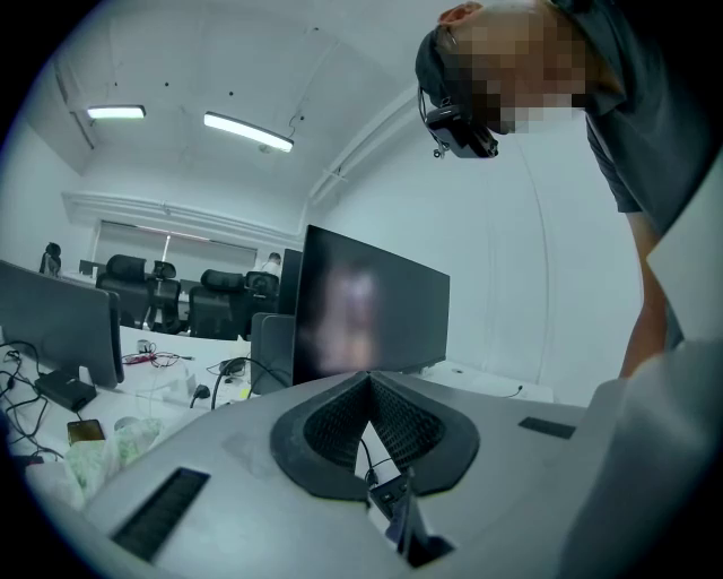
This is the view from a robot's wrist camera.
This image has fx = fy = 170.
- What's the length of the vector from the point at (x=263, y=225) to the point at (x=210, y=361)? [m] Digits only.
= 2.526
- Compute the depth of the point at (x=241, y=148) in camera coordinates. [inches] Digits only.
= 72.9
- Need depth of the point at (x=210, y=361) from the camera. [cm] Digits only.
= 50.2
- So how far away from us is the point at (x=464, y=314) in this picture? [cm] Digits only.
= 95.1
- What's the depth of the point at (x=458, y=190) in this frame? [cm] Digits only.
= 107.3
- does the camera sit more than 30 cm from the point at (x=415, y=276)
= Yep.
